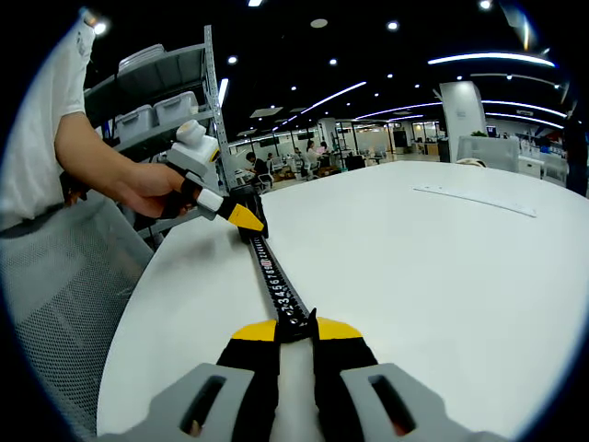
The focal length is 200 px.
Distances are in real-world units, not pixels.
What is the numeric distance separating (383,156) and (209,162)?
18.881 feet

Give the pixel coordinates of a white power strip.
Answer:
(473, 197)

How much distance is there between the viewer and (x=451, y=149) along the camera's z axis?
11.439ft

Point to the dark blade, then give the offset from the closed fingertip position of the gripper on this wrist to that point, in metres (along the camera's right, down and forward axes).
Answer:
(277,280), offset (-0.022, -0.015, 0.045)

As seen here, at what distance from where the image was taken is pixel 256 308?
6.18 inches

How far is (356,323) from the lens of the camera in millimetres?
120

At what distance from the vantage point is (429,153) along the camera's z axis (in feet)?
15.321

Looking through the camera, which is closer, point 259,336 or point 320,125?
point 259,336

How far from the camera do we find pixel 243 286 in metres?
0.191

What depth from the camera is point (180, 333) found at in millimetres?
133

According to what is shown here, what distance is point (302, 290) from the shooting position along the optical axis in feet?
0.554

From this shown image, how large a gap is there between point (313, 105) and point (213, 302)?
6.296m

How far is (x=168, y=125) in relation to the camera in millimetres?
800

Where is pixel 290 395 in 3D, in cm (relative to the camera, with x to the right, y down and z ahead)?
(-0.4, 9.3, 7.9)

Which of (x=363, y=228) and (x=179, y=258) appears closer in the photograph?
(x=363, y=228)

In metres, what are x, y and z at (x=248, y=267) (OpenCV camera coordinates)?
(-0.059, 0.047, 0.226)

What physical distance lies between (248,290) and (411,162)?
1.004 metres

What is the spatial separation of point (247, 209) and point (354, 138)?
5847 mm

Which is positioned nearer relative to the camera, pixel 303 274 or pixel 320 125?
pixel 303 274
